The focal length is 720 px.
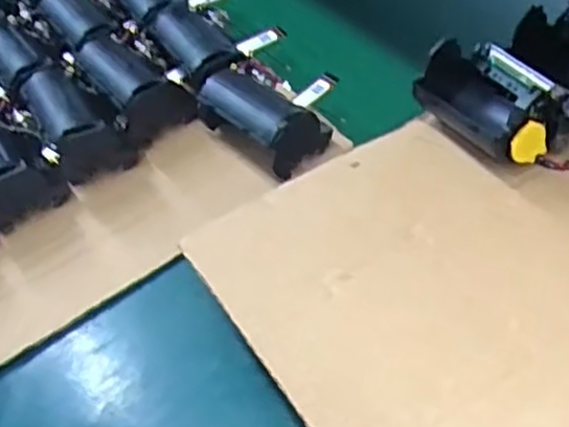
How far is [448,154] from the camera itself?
0.360 meters

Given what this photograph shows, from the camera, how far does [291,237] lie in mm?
330

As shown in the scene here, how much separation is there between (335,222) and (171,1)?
0.706 feet

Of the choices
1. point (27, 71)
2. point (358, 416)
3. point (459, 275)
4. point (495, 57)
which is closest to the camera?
point (358, 416)

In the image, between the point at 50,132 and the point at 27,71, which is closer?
the point at 50,132

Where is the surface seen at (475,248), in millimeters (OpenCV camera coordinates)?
(85, 16, 319)

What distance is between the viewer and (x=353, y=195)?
34.6cm

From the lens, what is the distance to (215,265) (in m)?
0.319

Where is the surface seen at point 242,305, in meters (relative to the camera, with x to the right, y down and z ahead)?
(-0.018, 0.039, 0.305)

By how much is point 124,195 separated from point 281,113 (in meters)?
0.103

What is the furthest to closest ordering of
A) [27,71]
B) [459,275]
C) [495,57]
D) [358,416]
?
[27,71] → [495,57] → [459,275] → [358,416]

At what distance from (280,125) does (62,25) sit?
0.176 metres

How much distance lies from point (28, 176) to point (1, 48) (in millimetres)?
99

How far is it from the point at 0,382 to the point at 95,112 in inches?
6.16

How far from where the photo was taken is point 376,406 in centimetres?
27.4

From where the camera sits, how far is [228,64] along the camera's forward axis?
1.393ft

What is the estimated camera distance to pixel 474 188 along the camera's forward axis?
1.120ft

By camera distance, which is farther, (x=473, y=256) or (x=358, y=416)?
(x=473, y=256)

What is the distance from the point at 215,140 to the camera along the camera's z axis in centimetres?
44.2

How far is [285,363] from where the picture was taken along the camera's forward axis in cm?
28.4

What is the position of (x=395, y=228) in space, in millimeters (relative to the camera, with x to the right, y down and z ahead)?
(51, 7, 329)

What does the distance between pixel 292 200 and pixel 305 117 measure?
2.87 inches

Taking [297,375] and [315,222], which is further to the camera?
[315,222]
